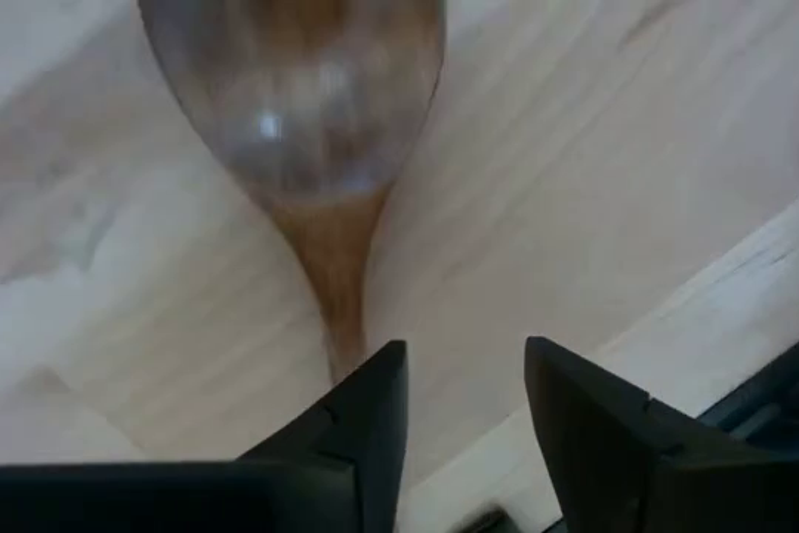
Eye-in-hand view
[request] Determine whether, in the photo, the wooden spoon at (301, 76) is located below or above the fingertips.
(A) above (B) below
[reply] (A) above
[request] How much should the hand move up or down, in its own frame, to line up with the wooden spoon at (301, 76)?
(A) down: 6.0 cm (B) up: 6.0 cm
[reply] (B) up: 6.0 cm
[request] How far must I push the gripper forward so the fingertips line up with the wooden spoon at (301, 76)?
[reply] 0.8 cm
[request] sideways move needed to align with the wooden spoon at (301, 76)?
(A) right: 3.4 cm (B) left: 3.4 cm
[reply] (B) left: 3.4 cm
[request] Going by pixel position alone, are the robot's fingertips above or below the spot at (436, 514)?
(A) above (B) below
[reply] (A) above
